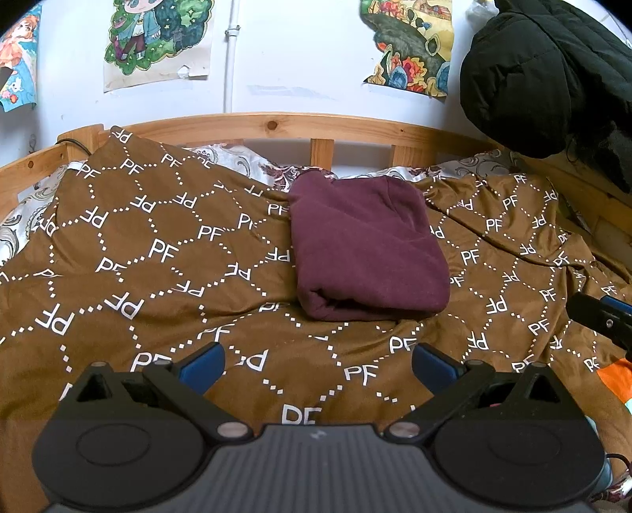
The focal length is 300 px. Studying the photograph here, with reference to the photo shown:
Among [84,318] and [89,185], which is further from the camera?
[89,185]

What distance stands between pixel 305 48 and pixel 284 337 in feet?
1.99

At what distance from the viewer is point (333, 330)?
0.31m

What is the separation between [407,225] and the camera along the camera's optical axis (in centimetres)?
39.7

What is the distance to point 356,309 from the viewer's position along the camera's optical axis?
0.31 m

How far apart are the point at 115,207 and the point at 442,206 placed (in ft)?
1.66

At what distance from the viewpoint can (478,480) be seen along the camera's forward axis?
0.125ft

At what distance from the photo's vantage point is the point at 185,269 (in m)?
0.31

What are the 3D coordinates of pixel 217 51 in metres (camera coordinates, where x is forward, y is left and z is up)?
(0.469, 0.220, 0.479)

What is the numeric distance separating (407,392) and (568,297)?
1.009ft

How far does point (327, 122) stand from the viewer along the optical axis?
553 millimetres

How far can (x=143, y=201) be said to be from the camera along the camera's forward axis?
12.90 inches

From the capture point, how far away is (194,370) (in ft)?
0.34

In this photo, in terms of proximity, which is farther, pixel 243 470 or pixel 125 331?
pixel 125 331

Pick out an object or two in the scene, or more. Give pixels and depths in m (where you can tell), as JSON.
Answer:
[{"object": "maroon garment", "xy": [367, 249], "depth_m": 0.319}, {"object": "black padded jacket", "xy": [553, 75]}, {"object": "brown patterned bedspread", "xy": [150, 253], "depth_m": 0.305}, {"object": "wooden bed rail", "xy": [277, 126], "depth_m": 0.537}]

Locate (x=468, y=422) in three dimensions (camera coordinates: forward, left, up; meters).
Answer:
(0.057, -0.035, -0.035)

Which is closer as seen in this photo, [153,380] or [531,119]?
[153,380]

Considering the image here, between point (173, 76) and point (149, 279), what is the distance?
49.9 cm
